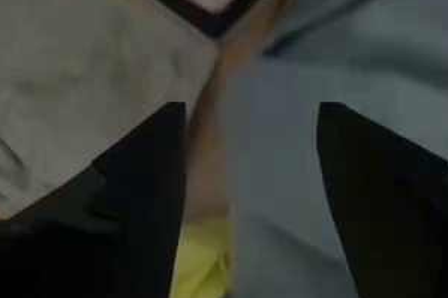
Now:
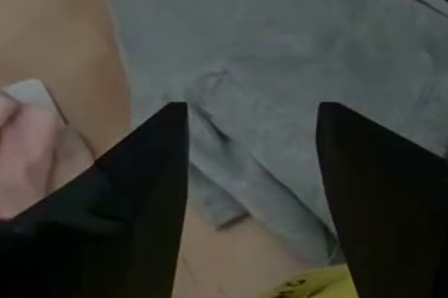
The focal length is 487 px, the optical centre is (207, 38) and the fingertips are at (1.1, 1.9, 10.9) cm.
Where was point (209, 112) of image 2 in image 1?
[2, 138]
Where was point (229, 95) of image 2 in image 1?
[17, 120]
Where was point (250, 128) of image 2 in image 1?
[34, 150]
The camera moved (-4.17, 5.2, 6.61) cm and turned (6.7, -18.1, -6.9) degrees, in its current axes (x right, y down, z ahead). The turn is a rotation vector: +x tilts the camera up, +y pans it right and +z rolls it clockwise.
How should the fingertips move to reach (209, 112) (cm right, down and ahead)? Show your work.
In image 1: (2, 138)
Lens distortion: small
With the camera's turn undone = (2, 138) rotated by (-6.7, 18.1, 6.9) degrees = (150, 173)
Disparity in y = 173 - 112 = 61 px
Pixels from centre = 173 - 38 = 135 px
Depth = (focal length · move down - pixels from centre · move ahead) / disparity = (487 · 5.2 - 135 · 6.61) / 61 = (2532.4 - 892.35) / 61 = 1640.05 / 61 = 26.9 cm
Right of the camera = (x - centre x) · depth / focal length = (209 - 207) · 26.9 / 487 = 0.1 cm
Down from the camera = (y - centre y) · depth / focal length = (112 - 38) · 26.9 / 487 = 4.1 cm
From the fingertips = (right, down, depth) - fingertips = (0.1, 4.1, 26.9) - (1.1, 1.9, 10.9) = (-1.0, 2.2, 16.0) cm
Between the fingers? no
